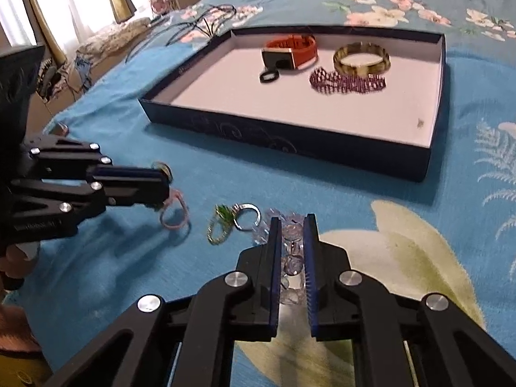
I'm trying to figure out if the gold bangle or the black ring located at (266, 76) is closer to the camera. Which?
gold bangle
